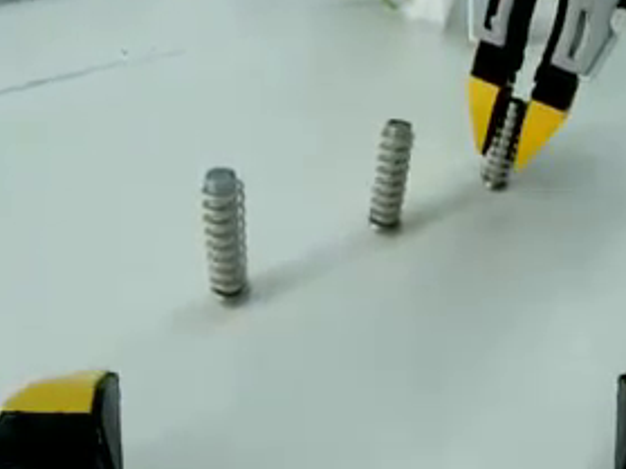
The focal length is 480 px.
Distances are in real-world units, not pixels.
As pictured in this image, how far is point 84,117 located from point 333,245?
24.0cm

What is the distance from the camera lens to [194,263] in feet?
0.706

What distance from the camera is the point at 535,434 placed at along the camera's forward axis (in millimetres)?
146

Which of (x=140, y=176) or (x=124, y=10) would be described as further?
(x=124, y=10)

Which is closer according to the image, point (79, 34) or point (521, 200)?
point (521, 200)

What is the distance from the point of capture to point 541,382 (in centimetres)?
16.4

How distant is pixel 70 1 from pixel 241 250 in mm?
878

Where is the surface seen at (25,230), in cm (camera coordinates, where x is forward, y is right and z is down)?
(22.5, -15.6, 0.2)

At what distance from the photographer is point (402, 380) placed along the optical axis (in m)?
0.168

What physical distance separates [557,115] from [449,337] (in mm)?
135

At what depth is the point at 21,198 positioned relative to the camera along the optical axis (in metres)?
0.247

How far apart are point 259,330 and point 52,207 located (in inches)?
5.81

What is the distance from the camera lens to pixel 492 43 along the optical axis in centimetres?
23.4

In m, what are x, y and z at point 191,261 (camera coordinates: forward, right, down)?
(0.216, -0.056, 0.013)

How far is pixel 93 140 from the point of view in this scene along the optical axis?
30.8 cm

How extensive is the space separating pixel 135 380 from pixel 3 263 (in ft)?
0.347

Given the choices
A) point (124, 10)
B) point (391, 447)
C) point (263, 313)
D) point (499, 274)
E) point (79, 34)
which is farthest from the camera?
point (124, 10)

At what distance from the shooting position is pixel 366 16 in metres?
0.670

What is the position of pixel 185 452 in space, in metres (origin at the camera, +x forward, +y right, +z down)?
(0.141, -0.043, 0.072)

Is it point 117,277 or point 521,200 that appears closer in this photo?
point 117,277

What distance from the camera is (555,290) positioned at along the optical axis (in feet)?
0.672

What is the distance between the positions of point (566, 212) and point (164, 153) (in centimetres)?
25.6

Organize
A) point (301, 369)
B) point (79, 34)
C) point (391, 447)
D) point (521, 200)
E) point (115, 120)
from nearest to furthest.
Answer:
point (391, 447) → point (301, 369) → point (521, 200) → point (115, 120) → point (79, 34)
